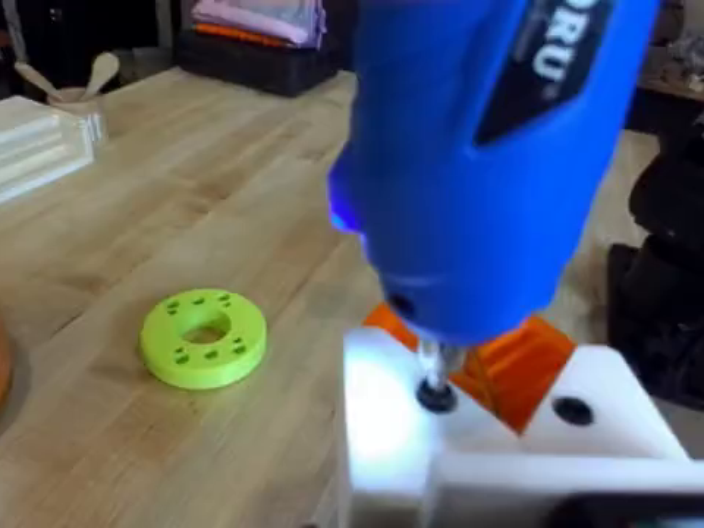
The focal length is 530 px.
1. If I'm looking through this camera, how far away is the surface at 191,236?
Measured from the camera, the surface at 191,236 is 521 mm away.
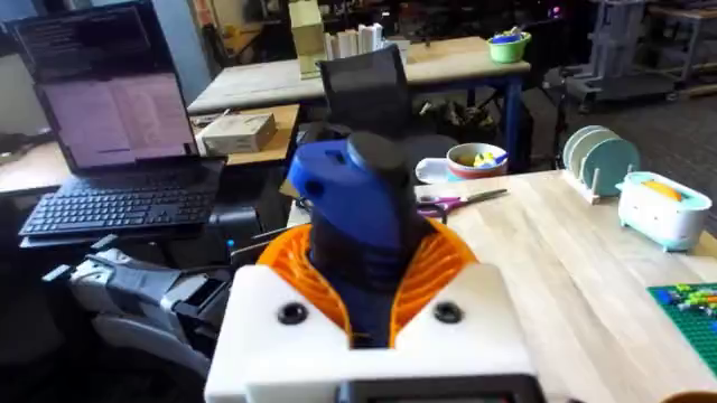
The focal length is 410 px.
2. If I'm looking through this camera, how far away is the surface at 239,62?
Measured from the camera, the surface at 239,62 is 3918 mm away.
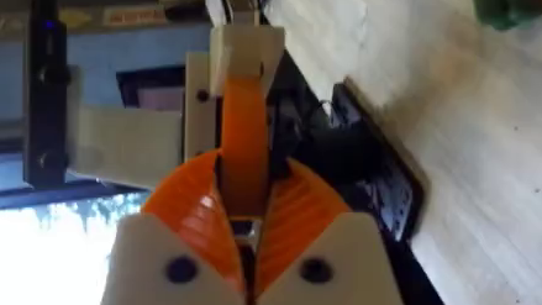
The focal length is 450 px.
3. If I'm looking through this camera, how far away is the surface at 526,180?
Measured from the camera, the surface at 526,180 is 298 mm away.
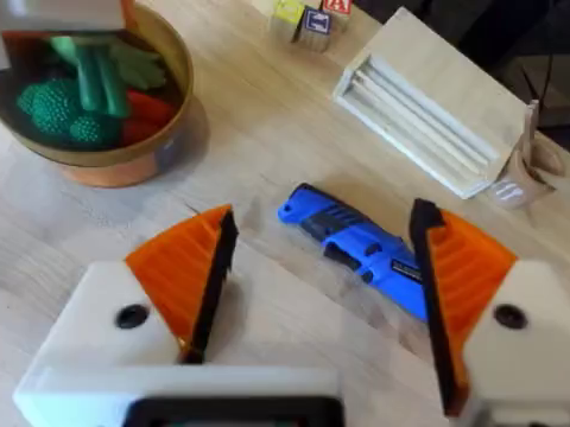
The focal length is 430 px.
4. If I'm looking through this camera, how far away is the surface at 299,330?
Measured from the camera, the surface at 299,330 is 407 mm away.
